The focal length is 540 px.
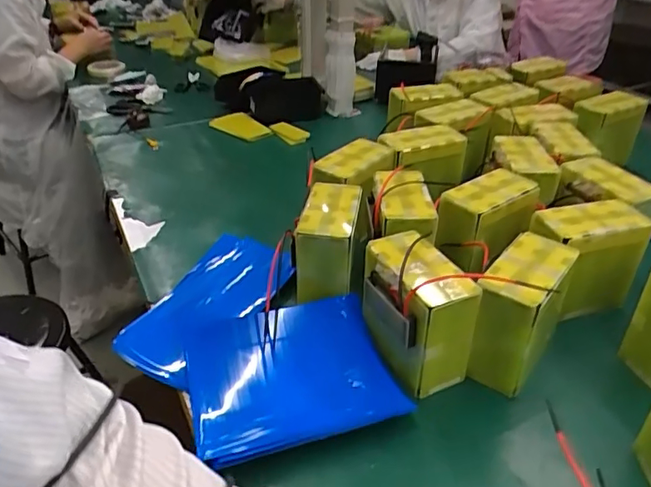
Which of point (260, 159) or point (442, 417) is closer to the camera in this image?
point (442, 417)

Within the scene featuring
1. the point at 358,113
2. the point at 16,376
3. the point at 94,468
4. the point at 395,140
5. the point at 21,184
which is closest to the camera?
the point at 16,376

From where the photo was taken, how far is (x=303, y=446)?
22.33 inches

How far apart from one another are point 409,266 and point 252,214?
0.606 metres

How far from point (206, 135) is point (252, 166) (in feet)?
0.520

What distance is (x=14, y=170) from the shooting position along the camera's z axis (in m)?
1.643

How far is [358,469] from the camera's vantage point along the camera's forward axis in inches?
22.73

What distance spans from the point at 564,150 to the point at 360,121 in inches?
23.18

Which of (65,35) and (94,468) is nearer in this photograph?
(94,468)

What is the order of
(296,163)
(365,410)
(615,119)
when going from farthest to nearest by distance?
(296,163) → (615,119) → (365,410)

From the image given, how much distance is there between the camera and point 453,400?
64.6 cm

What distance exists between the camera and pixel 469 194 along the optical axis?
781 mm

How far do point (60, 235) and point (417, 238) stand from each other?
1.421 metres

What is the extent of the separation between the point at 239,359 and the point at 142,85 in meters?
1.045

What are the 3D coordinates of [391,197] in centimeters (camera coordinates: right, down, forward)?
(9.4, -6.6, 76.8)

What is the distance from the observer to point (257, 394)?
0.591 meters

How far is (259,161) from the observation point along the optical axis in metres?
1.220

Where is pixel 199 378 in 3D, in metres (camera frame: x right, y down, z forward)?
(-0.152, 0.163, 0.651)

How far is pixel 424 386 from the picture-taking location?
64.6 centimetres

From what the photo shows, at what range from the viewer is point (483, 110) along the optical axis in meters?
1.061

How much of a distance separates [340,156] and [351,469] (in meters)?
0.477

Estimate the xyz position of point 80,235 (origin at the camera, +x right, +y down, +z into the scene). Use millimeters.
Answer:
(-780, -25, 1718)

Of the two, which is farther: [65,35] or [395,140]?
[65,35]
